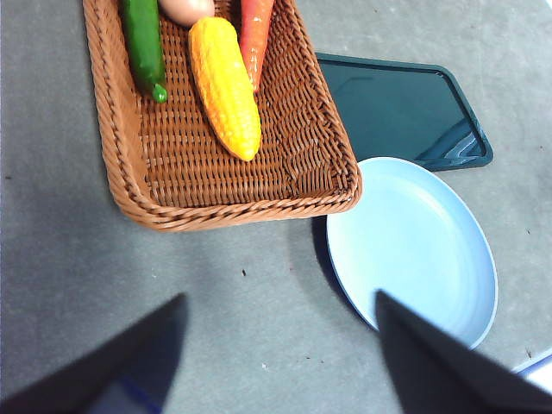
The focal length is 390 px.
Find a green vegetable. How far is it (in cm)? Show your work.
Position in the image: (142, 44)
Endpoints: (128, 52), (162, 49)
Size in pixels = sqrt((162 - 128)^2 + (52 - 49)^2) = 34 px
Real size ≈ 2.7 cm
Distance = focal length * real size / size in pixels = 390 * 2.7 / 34 = 31.0 cm
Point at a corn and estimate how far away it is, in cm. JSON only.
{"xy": [225, 86], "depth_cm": 32.4}
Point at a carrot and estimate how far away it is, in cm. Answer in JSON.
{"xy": [254, 35], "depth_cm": 37.5}
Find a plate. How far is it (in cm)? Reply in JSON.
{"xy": [414, 250], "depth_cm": 40.7}
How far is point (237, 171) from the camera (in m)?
0.35
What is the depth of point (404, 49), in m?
0.57
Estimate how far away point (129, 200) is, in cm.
24.2
